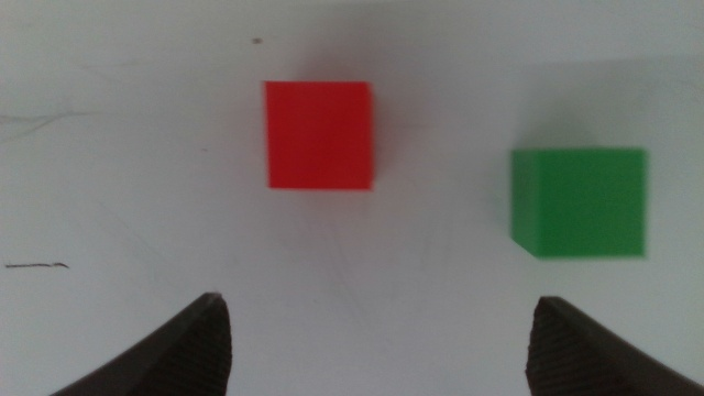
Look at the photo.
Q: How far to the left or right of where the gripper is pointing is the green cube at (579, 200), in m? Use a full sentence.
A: The arm's lateral step to align the jaws with the green cube at (579, 200) is 0.096 metres to the right.
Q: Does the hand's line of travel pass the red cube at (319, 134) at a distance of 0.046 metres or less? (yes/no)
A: yes
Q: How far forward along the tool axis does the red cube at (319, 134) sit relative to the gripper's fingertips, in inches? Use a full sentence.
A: In the gripper's forward direction, the gap from the tips to the red cube at (319, 134) measures 4.8 inches.
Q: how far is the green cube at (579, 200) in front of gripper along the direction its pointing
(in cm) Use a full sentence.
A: The forward distance from the fingertips along the approach axis to the green cube at (579, 200) is 11.3 centimetres.
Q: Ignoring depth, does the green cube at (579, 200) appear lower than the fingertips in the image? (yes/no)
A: No.
